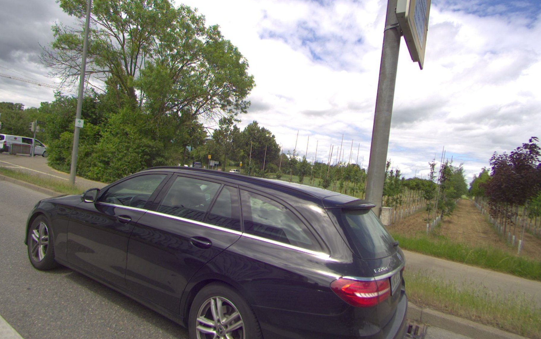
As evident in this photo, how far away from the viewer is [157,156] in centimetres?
1842

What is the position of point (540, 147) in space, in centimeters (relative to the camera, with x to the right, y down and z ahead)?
(1124, -86, 1217)

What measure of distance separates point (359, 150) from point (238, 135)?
3447cm

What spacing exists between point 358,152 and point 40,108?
76.8 m

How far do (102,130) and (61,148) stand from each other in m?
4.15

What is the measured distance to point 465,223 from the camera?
25.5m

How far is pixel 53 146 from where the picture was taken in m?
20.8

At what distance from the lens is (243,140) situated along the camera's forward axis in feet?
180

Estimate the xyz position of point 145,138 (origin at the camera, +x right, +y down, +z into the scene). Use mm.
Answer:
(-8612, -2057, 20323)

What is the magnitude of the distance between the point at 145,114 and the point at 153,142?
2308 millimetres

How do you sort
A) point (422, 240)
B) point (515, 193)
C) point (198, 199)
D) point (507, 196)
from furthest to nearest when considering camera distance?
point (507, 196), point (515, 193), point (422, 240), point (198, 199)

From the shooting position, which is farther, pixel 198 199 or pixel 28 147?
pixel 28 147

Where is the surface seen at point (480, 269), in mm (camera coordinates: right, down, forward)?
(6521, 2993, 9034)

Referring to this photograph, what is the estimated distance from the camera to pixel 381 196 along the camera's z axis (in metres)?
5.26

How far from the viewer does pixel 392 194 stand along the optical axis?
16.9 m

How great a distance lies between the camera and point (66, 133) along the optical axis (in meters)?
19.4

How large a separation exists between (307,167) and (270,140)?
4316 cm

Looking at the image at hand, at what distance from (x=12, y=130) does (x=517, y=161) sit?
64346 millimetres

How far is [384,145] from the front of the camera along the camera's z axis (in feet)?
17.3

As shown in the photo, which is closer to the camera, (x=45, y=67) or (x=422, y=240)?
(x=422, y=240)

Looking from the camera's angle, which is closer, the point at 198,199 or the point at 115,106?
the point at 198,199

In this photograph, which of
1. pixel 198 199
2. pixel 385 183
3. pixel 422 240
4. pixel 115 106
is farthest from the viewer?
pixel 115 106

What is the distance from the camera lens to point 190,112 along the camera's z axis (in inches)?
893
